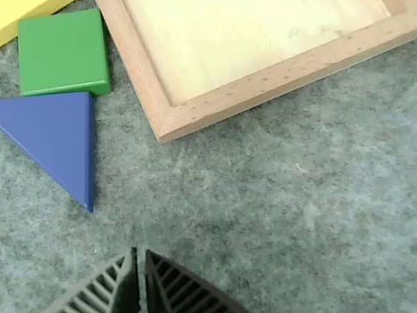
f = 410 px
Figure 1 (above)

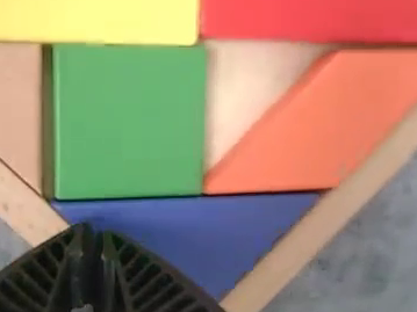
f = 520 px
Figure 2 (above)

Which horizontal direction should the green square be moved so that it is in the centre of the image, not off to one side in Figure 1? Right
